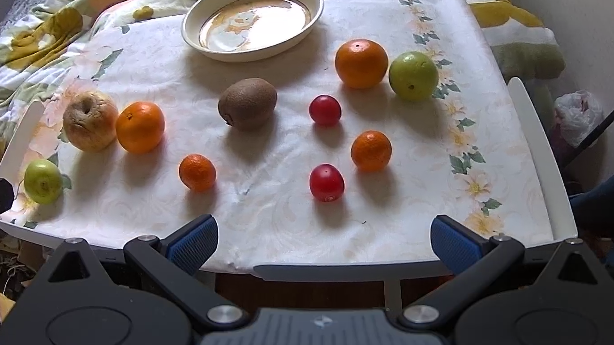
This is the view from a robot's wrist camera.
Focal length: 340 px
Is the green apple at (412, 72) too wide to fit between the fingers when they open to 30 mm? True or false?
True
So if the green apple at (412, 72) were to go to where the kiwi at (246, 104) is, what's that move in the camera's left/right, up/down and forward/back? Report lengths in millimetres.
left: 165 / down: 34 / back: 10
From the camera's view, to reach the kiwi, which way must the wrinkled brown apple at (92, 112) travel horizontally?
right
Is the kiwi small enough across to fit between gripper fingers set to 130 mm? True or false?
True
